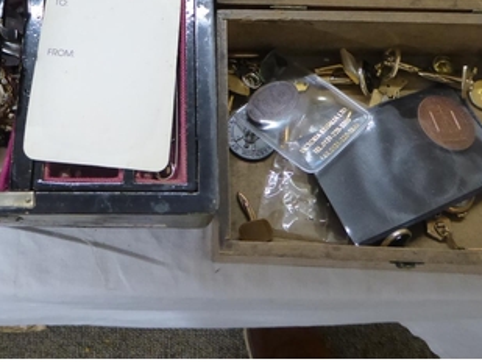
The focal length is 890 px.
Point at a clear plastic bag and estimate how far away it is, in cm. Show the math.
Pixel: (301, 114)
Edges: (258, 89), (348, 142)
Span in the image = √((348 - 258)² + (142 - 89)²) = 104 px
True span ≈ 6.2 cm
Depth = focal length × true span / span in the image = 890 × 6.2 / 104 = 53.1 cm
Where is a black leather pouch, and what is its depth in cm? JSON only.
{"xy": [412, 164], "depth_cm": 50.9}
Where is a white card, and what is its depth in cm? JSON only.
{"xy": [105, 75], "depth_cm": 48.0}
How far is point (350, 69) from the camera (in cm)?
54.1
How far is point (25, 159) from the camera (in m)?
0.46
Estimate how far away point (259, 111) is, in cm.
52.7
